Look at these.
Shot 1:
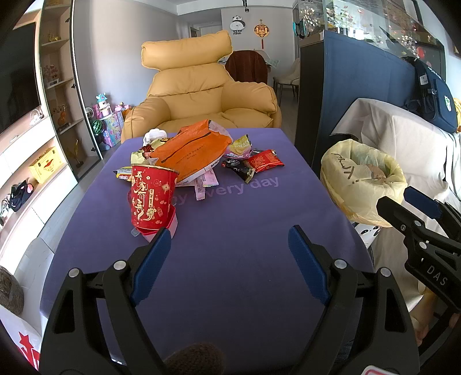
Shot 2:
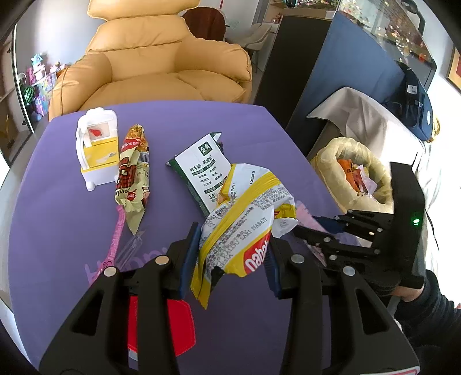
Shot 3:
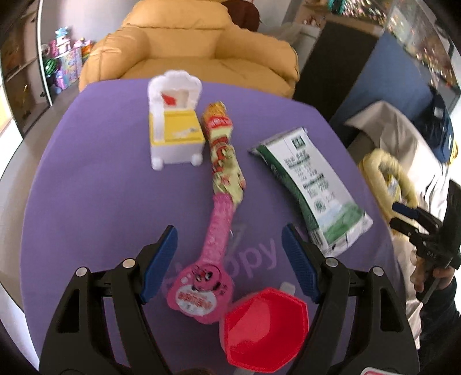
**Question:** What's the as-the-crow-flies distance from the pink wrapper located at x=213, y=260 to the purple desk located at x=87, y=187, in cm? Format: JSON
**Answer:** {"value_cm": 14.3}

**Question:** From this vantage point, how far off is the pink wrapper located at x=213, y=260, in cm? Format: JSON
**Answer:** {"value_cm": 11.6}

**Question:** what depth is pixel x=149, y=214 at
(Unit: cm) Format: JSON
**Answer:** {"value_cm": 14.5}

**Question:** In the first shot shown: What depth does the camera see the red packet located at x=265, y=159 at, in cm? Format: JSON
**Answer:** {"value_cm": 37.5}

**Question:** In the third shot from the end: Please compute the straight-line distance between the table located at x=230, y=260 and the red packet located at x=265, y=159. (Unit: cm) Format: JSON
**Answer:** {"value_cm": 23.0}

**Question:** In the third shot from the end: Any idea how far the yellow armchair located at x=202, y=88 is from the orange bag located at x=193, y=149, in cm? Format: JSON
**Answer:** {"value_cm": 90.8}

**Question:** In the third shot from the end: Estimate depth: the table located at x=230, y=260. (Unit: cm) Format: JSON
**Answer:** {"value_cm": 22.1}

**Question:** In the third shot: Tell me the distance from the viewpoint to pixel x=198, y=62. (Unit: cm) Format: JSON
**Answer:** {"value_cm": 52.8}

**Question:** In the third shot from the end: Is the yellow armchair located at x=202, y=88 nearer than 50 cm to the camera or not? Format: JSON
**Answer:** {"value": false}

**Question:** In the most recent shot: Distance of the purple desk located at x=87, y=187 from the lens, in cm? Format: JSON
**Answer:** {"value_cm": 13.6}

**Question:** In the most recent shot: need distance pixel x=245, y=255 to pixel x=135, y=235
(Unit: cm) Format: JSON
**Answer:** {"value_cm": 9.8}

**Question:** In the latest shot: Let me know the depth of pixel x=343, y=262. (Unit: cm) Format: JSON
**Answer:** {"value_cm": 17.0}

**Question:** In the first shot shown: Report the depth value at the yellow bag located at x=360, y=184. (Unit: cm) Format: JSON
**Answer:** {"value_cm": 28.8}

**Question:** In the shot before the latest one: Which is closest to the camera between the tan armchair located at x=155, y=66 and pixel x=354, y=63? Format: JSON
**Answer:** {"value": "pixel x=354, y=63"}

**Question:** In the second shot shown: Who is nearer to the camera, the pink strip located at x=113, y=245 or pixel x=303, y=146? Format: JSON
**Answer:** {"value": "pink strip located at x=113, y=245"}

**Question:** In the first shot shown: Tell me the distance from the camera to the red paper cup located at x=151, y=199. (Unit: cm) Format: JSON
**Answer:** {"value_cm": 21.4}

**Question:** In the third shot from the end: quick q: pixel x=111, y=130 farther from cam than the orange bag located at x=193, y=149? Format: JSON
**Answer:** {"value": true}

